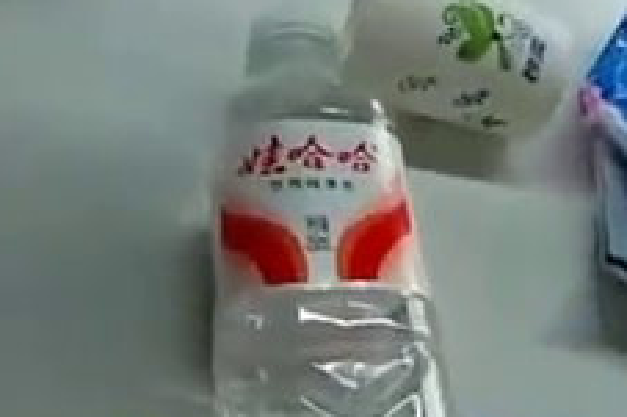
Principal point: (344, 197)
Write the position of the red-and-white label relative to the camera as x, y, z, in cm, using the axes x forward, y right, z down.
(13.3, -0.6, 0.6)

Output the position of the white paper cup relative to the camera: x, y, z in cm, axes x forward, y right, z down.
(19.2, 3.5, -4.6)

